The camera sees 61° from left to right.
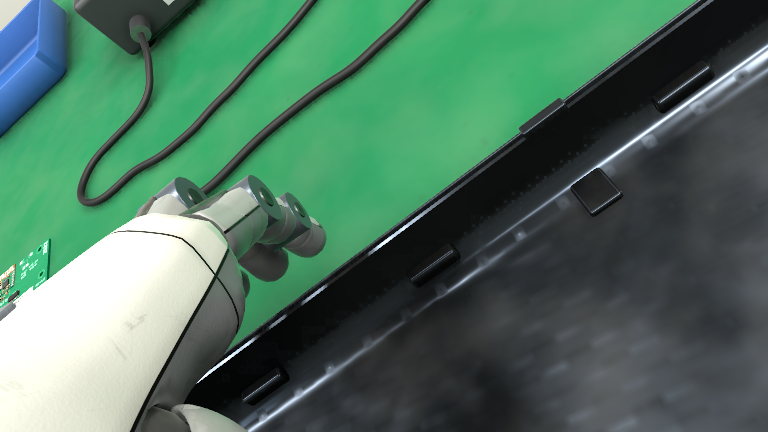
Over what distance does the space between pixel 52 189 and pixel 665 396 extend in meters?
0.431

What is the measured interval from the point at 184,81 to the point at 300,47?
10.5 centimetres

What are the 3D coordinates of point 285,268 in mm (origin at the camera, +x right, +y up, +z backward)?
(-35, -19, -229)

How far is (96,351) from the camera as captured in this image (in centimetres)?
9.0

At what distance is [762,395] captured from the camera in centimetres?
16.1

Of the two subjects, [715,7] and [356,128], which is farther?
[356,128]

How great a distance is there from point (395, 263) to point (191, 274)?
4.50 inches

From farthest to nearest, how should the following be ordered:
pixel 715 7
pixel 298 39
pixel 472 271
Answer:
pixel 298 39 > pixel 472 271 > pixel 715 7

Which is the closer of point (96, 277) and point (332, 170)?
point (96, 277)

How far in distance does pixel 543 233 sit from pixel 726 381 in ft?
0.236

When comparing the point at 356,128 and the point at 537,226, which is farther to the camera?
the point at 356,128

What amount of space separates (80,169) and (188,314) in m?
0.389

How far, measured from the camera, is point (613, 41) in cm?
24.4

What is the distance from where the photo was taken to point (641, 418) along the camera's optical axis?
0.570 feet

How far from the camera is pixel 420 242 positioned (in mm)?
223

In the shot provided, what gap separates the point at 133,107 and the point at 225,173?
154 millimetres

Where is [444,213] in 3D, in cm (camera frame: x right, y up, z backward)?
(2.0, 0.1, -21.7)

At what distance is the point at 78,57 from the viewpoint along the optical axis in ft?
1.859

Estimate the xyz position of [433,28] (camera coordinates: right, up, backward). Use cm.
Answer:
(2.4, 8.9, -30.9)

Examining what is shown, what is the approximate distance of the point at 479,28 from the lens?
290mm

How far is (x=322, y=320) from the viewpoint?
0.234 m

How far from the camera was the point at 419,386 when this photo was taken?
0.216 metres

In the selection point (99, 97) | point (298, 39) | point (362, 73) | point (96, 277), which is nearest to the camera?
point (96, 277)
